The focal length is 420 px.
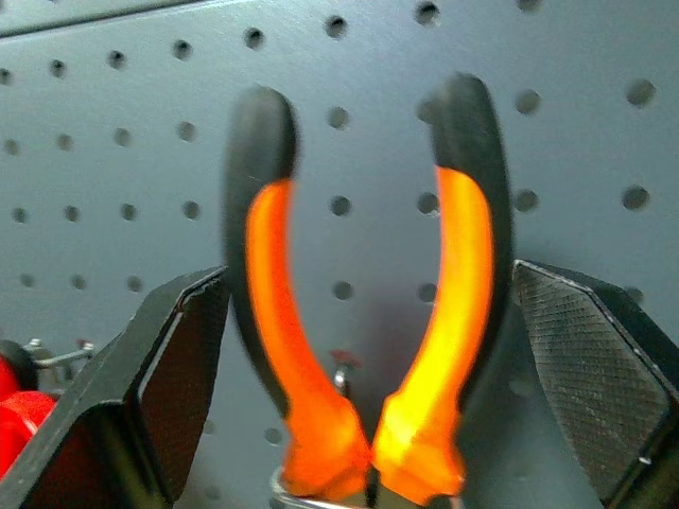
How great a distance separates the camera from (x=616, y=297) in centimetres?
7.2

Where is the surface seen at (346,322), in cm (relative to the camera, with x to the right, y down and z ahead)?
(0.3, 2.4, 14.7)

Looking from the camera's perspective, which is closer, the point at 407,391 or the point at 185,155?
the point at 407,391

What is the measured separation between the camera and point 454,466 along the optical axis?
0.095 m

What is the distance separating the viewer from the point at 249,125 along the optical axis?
80 mm

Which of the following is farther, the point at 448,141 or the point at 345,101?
the point at 345,101

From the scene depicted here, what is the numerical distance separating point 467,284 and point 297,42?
0.344 feet

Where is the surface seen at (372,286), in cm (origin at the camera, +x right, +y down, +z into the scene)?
(1.2, 1.1, 14.3)

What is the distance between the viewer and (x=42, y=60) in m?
0.171

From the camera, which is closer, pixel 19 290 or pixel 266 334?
pixel 266 334

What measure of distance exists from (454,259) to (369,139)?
6.8 centimetres

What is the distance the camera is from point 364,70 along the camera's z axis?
0.138 meters

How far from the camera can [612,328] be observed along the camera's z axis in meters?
0.066

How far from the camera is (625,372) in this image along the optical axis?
0.063 m

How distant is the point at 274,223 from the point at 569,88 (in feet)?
0.326

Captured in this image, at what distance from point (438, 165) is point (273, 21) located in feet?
0.313

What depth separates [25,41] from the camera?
0.563 ft
